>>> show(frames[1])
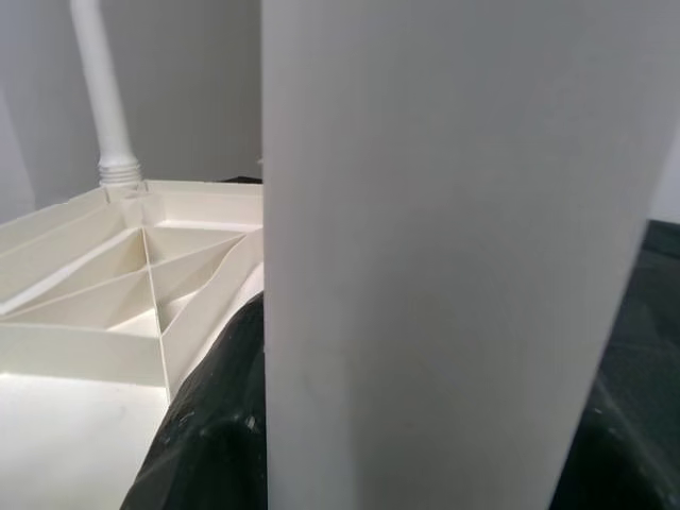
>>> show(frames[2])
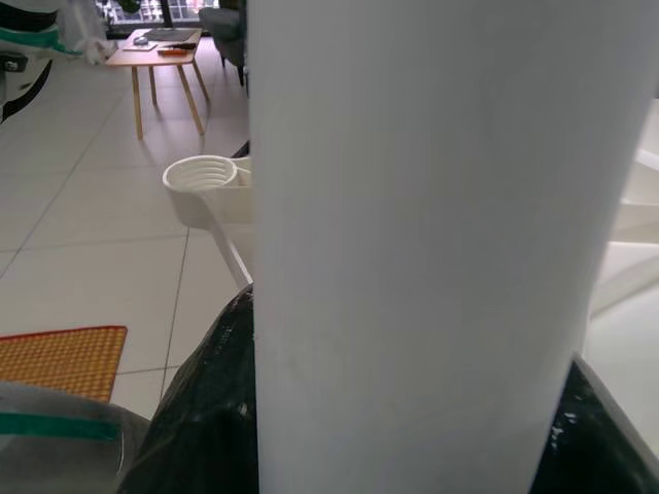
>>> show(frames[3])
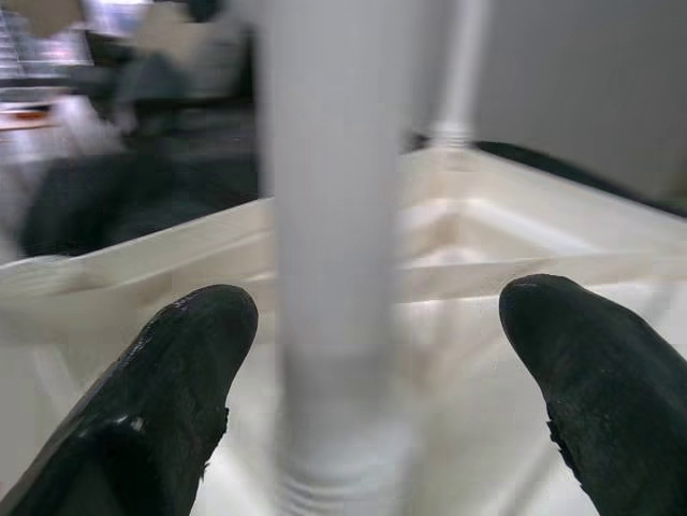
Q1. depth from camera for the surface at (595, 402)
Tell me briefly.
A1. 0.068 m or so.

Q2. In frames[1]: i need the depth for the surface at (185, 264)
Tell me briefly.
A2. I'd say 0.348 m.

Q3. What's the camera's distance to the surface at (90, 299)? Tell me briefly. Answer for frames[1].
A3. That's 0.302 m.

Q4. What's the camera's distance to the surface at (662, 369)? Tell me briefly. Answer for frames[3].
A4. It's 0.063 m away.

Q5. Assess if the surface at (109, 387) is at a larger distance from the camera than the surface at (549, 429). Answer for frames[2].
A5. Yes

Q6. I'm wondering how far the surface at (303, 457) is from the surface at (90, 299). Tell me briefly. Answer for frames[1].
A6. 0.298 m or so.

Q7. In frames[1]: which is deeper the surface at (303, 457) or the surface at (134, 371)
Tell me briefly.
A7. The surface at (134, 371), it's more distant.

